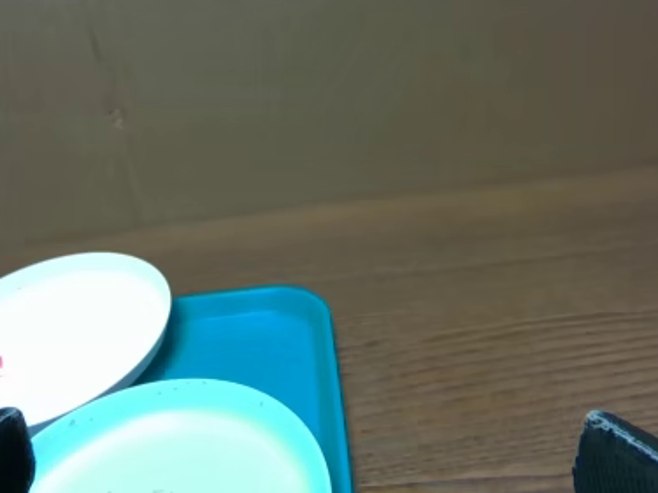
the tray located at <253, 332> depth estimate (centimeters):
42.7
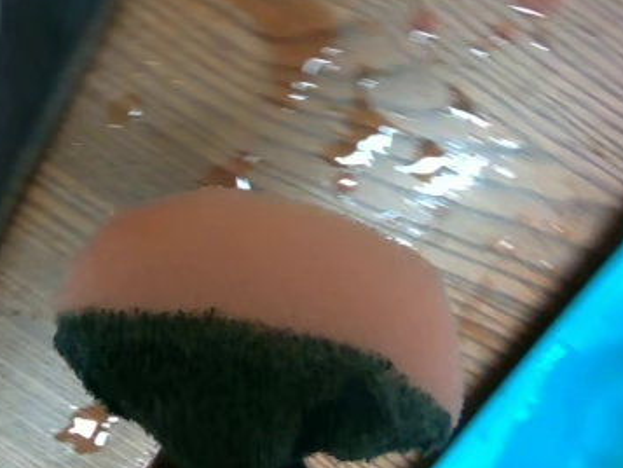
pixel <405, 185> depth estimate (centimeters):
25.6
